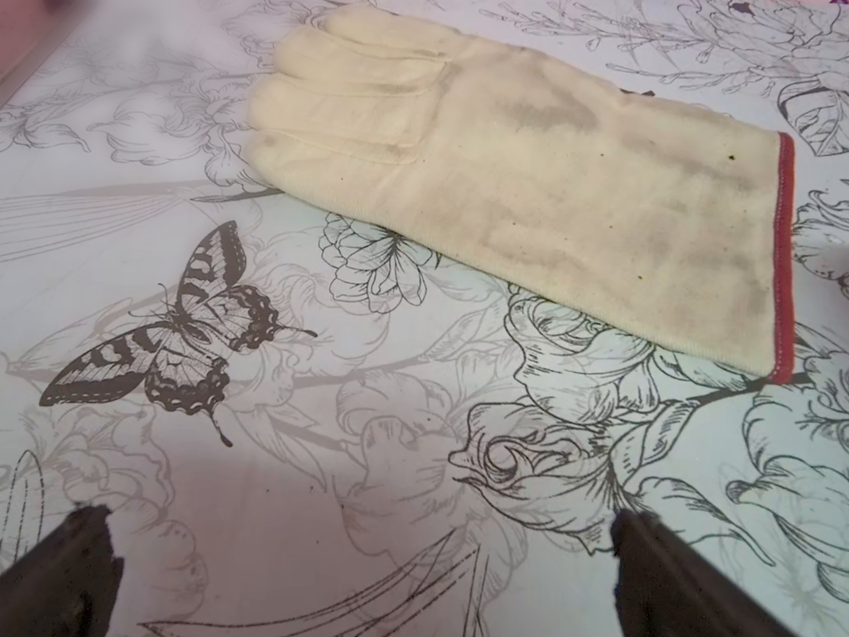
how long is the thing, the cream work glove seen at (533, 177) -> 24.0cm
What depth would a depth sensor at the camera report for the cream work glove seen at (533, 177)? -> 22.2cm
